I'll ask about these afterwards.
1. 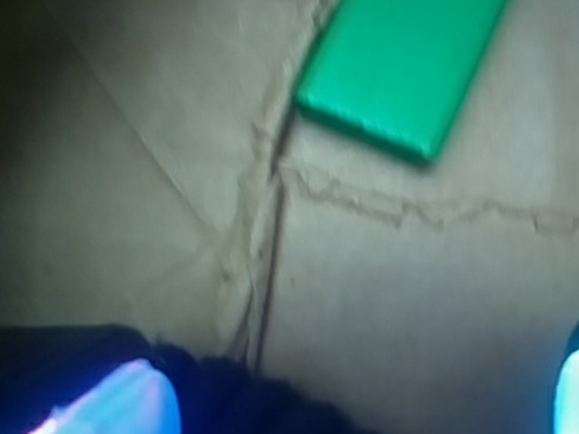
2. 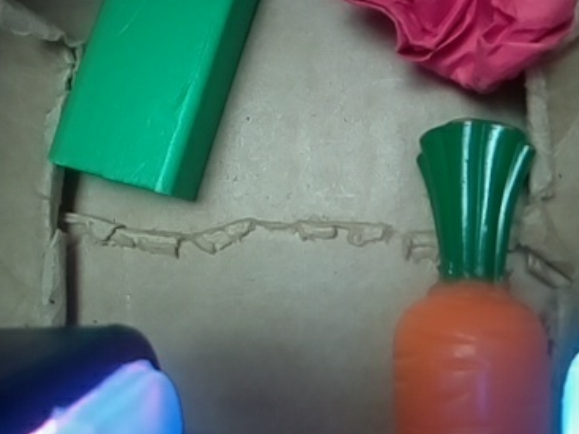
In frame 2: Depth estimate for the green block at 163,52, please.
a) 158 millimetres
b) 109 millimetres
b
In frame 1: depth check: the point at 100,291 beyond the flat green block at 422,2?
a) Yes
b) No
a
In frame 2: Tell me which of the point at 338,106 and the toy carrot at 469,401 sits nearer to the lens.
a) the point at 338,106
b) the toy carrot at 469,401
b
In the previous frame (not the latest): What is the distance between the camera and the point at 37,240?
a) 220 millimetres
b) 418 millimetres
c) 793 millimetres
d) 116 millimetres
d
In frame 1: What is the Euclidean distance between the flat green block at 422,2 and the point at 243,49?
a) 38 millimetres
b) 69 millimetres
a
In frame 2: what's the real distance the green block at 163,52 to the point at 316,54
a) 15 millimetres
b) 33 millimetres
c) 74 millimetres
b
